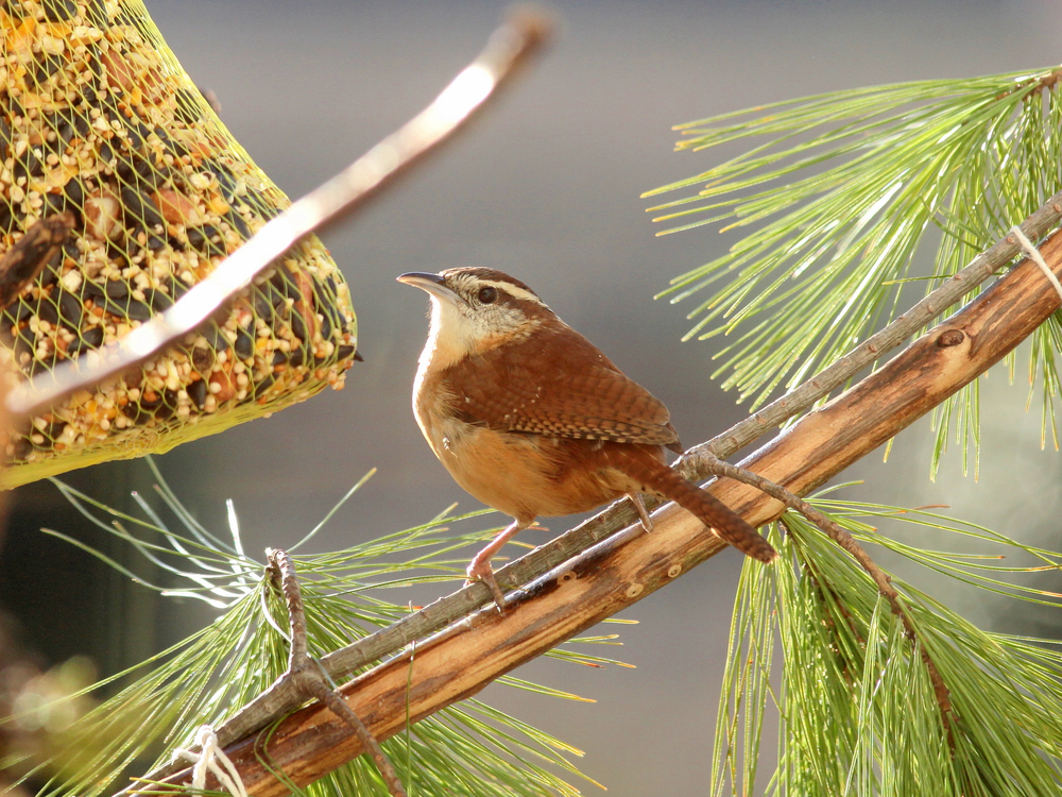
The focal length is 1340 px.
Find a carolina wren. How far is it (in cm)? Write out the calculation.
Position in the image: (542, 414)
Endpoints: (398, 281), (768, 561)
Size in the image = sqrt((768 - 398)^2 + (561 - 281)^2) = 464 px
Real size: about 12.7 cm
Distance = focal length * real size / size in the image = 1340 * 12.7 / 464 = 36.7 cm
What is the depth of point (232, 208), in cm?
33.3
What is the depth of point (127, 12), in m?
0.34
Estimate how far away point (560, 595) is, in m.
0.33
